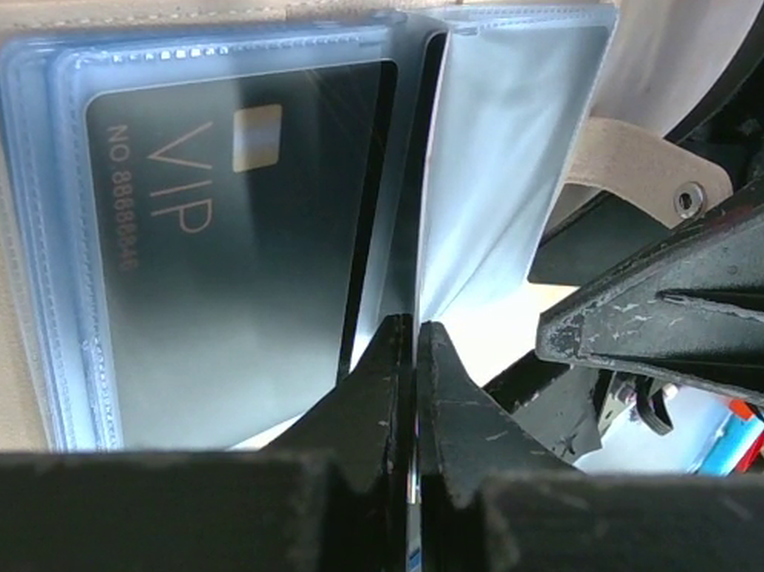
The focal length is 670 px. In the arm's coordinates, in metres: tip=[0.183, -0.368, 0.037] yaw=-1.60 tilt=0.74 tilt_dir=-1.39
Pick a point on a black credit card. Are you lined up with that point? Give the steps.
Black credit card: at (228, 237)
Where the gripper would land if it went straight down: (355, 289)
Offset right in the image ≈ -0.027 m
Offset up in the image ≈ 0.031 m
Image right, in the arm's axes = (cos(yaw), sin(yaw)) = (cos(-1.60), sin(-1.60)) = (-0.029, -1.000)
Image up, in the arm's axes = (-sin(yaw), cos(yaw)) = (1.000, -0.029)
Move = offset right × image right + offset up × image up = -0.027 × (-0.029, -1.000) + 0.031 × (1.000, -0.029) = (0.032, 0.026) m
Goal = tip + move = (0.183, -0.368) + (0.032, 0.026) = (0.215, -0.342) m
Length of the move = √(0.032² + 0.026²) = 0.041 m
Lined up (within 0.02 m)? 0.041 ≥ 0.02, so no
